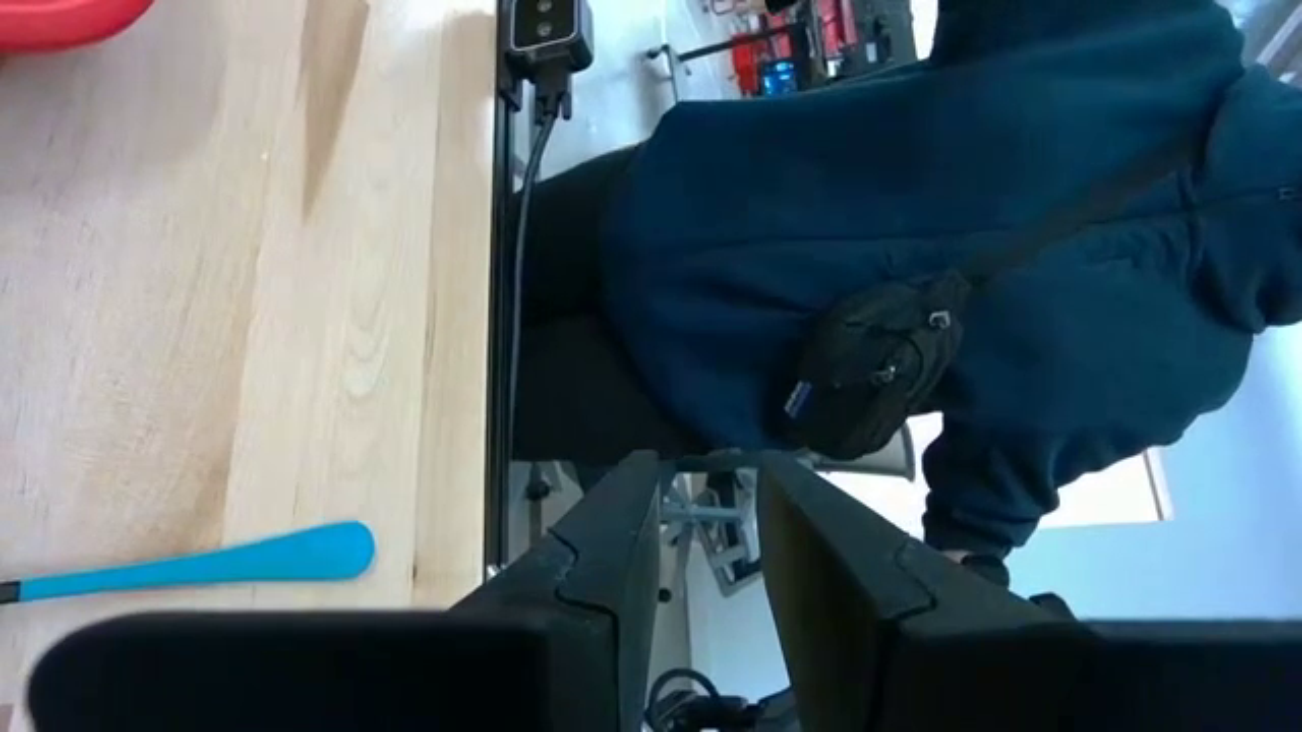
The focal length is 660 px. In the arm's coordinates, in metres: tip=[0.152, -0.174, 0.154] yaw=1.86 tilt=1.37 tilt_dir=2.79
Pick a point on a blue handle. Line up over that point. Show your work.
Blue handle: pixel (328, 552)
Going straight down, the gripper lands at: (41, 574)
Error right in the image ≈ 0.084 m
Error up in the image ≈ 0.028 m
Image right, in the arm's axes = (cos(yaw), sin(yaw)) = (cos(1.86), sin(1.86)) = (-0.285, 0.958)
Image up, in the arm's axes = (-sin(yaw), cos(yaw)) = (-0.958, -0.285)
Move = error right * image right + error up * image up = 0.084 * (-0.285, 0.958) + 0.028 * (-0.958, -0.285) = (-0.051, 0.072) m
Target = tip + move = (0.152, -0.174) + (-0.051, 0.072) = (0.101, -0.102) m
Distance to move = sqrt((-0.051)^2 + 0.072^2) = 0.088 m
Lined up already (within 0.02 m)? 0.088 >= 0.02, so no
